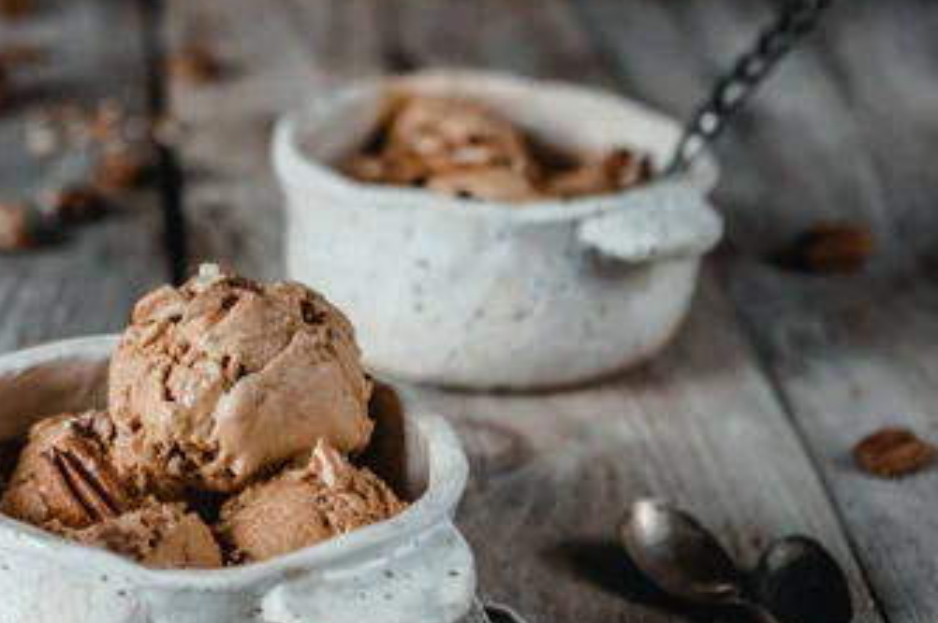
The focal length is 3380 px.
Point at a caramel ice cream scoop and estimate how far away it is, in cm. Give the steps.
Pixel: (234, 383)
Edge pixels: (108, 408), (358, 357)
Apparent span = √((358 − 108)² + (408 − 357)²) = 255 px
True span ≈ 5.7 cm
Distance from the camera = focal length × true span ÷ apparent span = 3380 × 5.7 ÷ 255 = 75.6 cm
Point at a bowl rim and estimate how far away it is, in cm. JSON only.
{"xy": [102, 559], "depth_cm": 70.1}
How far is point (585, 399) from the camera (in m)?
0.94
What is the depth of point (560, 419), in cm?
92.6
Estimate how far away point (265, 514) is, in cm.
73.7
